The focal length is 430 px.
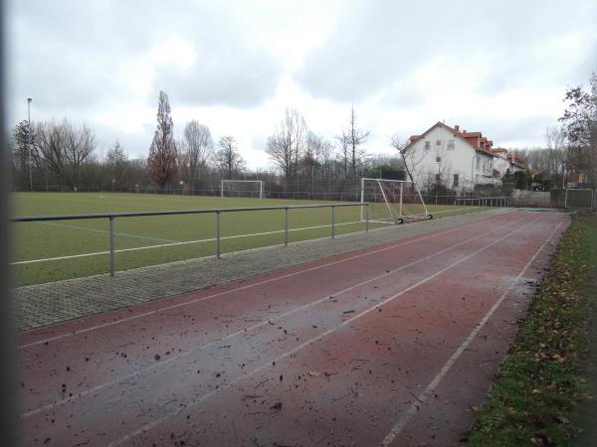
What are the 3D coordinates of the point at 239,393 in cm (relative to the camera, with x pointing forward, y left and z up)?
(352, 49, -140)

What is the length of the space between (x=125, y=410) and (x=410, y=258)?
7872 mm

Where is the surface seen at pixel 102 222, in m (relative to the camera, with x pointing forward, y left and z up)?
(18.22, 8.30, 0.06)

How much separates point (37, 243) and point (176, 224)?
20.6 ft

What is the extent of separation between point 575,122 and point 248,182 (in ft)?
122

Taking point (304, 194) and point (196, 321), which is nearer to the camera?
point (196, 321)

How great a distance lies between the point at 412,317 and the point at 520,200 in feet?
142

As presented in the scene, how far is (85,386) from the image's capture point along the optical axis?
11.7ft

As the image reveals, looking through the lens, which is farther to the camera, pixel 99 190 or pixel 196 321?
pixel 99 190

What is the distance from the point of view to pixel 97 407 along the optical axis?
327 cm

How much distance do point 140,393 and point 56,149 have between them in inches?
3038

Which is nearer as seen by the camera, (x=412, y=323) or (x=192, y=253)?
(x=412, y=323)

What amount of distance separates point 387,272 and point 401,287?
1.21m

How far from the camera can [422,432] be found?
302cm

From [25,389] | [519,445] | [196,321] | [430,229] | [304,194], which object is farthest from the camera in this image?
[304,194]

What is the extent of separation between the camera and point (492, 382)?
3727 millimetres

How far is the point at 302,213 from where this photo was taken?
2541 cm

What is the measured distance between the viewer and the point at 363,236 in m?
13.9

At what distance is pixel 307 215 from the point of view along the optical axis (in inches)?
942

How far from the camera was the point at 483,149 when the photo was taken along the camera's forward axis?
56094 mm

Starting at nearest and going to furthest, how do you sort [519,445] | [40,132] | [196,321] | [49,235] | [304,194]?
[519,445]
[196,321]
[49,235]
[304,194]
[40,132]

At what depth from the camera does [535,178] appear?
60094 millimetres

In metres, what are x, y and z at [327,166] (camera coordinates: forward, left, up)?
(61.47, -4.20, 8.19)
